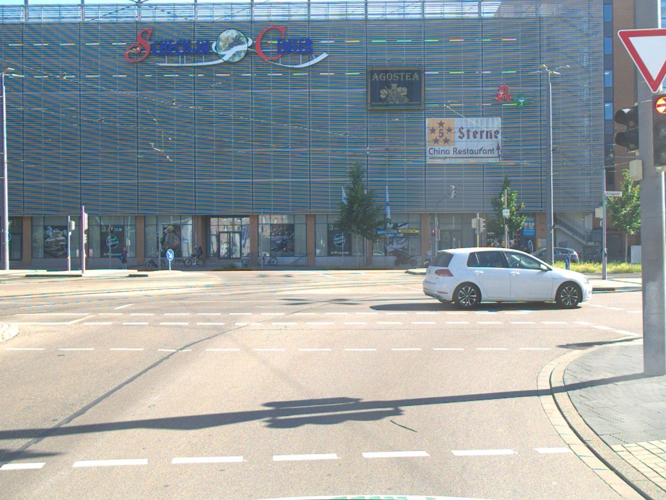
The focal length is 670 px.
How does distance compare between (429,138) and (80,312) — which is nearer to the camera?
(80,312)

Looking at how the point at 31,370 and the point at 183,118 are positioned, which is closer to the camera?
the point at 31,370

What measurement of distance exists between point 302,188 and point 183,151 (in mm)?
11649

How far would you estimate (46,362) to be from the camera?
8.77m

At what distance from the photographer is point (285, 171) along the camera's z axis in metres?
62.8

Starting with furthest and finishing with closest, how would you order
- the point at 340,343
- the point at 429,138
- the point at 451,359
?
the point at 429,138, the point at 340,343, the point at 451,359

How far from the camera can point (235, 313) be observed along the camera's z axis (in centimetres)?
1476

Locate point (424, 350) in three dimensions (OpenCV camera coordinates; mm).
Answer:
(1367, 1423, 9996)

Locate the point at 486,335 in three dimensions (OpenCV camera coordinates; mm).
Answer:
(2662, 1409, 11602)

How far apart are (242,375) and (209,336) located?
11.3 ft

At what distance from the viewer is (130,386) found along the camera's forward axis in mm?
7254

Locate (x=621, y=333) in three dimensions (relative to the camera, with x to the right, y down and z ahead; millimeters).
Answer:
(5269, 1448, 12167)

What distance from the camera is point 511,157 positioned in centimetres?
6202

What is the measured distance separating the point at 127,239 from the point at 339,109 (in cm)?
2526

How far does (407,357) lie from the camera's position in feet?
31.1

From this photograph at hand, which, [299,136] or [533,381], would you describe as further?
[299,136]

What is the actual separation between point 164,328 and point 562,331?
7.24 meters

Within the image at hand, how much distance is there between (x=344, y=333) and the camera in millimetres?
11835

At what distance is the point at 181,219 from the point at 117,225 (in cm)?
606

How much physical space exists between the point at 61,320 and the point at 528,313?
32.7 feet

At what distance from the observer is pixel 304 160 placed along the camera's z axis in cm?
6284

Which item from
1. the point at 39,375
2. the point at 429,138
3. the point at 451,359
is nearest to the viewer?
the point at 39,375

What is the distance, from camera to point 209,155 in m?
63.4
